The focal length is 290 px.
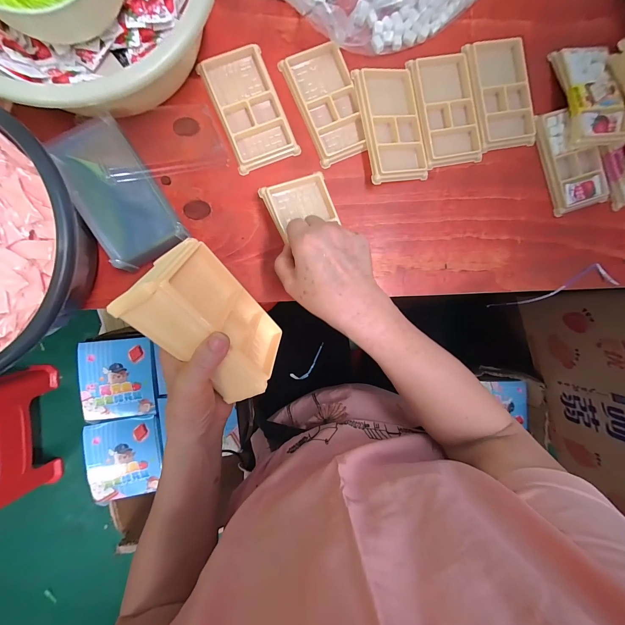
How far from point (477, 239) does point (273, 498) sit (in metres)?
0.40

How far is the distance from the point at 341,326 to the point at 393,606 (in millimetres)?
184

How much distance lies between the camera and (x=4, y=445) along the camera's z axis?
0.78m

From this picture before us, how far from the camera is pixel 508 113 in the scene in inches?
15.08

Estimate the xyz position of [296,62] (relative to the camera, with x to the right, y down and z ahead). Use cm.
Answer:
(-2.0, -30.9, 35.6)

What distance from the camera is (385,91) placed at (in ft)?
1.21

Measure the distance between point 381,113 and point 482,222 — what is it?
19.5cm

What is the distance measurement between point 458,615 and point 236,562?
14.6 centimetres

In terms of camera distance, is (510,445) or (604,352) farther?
(604,352)

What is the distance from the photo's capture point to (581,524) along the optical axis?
198 millimetres

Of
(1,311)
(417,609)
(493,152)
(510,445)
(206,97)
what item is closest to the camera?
(417,609)

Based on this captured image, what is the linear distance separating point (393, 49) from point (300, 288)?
349mm

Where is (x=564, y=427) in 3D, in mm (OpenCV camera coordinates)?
(681, 311, 778)

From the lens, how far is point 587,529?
7.64 inches

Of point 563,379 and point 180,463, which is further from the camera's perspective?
point 563,379

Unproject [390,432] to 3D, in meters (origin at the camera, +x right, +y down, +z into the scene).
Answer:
(0.094, 0.145, 0.347)

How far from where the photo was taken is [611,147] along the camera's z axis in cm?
38.9

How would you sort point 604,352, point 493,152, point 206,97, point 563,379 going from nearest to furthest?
point 206,97 < point 493,152 < point 604,352 < point 563,379

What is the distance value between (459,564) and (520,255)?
0.38 meters

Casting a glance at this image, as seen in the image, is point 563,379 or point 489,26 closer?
point 489,26

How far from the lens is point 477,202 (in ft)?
1.28

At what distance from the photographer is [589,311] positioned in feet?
2.06

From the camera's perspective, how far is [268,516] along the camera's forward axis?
239 millimetres
